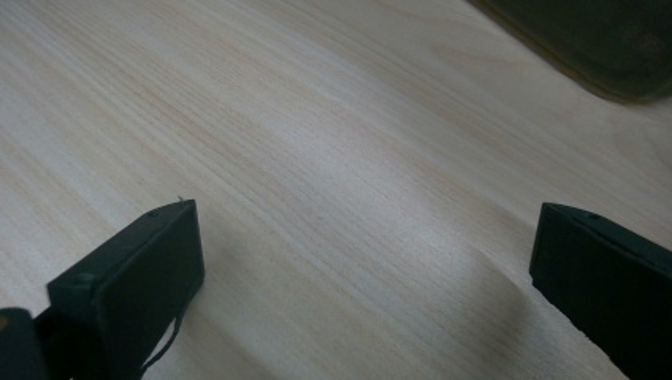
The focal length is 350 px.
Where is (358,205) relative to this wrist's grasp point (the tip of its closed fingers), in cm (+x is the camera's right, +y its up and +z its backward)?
(-0.1, 0.4, -0.2)

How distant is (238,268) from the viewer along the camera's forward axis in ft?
0.333

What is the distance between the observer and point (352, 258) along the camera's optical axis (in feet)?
0.345

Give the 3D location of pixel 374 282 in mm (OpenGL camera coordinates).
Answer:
(12, -27, -102)

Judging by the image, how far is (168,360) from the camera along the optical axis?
0.089m

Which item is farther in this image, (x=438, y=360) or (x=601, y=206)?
(x=601, y=206)

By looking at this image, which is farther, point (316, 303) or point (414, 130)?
point (414, 130)

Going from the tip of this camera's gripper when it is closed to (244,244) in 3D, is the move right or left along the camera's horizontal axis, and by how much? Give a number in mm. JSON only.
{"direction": "left", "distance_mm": 36}

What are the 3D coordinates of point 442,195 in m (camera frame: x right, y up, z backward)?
(0.037, -0.002, -0.118)

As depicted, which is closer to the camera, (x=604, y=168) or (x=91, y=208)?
(x=91, y=208)

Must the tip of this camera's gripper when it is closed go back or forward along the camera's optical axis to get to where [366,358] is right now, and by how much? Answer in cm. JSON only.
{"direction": "back", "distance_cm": 2.0}

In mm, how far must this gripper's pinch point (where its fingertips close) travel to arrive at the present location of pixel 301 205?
20

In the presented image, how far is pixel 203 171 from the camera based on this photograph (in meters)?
0.116

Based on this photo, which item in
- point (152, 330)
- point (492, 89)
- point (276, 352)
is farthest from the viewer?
point (492, 89)

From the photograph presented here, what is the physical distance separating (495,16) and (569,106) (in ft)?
0.193

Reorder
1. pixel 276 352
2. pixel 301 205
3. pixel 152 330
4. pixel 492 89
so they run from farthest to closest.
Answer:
pixel 492 89
pixel 301 205
pixel 276 352
pixel 152 330

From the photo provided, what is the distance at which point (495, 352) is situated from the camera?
0.095 meters

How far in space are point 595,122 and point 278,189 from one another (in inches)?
5.08

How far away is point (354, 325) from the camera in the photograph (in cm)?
9.6

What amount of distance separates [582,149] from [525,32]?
6.5 cm

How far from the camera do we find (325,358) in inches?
3.61

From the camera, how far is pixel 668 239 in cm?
11.5

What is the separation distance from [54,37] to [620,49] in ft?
0.786

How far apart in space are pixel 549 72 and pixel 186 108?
0.501ft

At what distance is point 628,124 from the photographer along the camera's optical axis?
13.8cm

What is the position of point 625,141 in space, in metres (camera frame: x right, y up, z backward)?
(0.114, 0.019, -0.134)

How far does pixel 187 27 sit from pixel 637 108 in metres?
0.194
